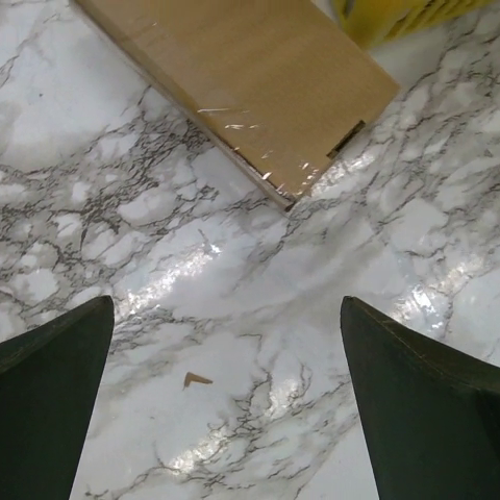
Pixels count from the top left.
What's the camera's distance to the basket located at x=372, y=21? A rough figure will do.

243 millimeters or so.

Checking alignment with the basket: does the arm go left or right?

The answer is right.

